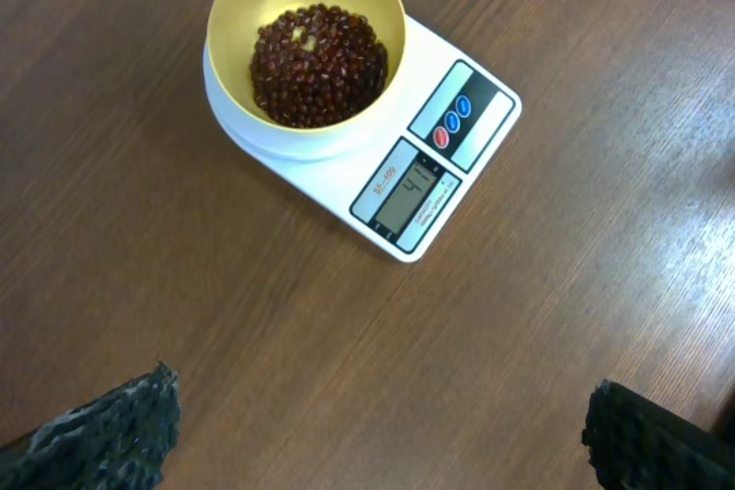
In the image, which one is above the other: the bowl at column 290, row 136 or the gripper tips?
the bowl at column 290, row 136
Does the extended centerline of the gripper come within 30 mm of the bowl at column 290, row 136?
nope
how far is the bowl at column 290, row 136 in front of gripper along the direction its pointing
approximately 19.9 cm
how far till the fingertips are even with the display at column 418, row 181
approximately 23.7 cm
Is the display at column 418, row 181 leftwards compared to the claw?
nope
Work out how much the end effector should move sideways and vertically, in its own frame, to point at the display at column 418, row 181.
2.1 cm to the right; 2.7 cm down
